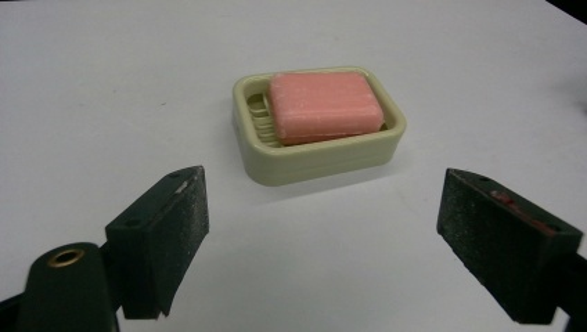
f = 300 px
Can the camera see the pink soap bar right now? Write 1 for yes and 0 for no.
1
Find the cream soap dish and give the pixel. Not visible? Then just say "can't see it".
(313, 161)
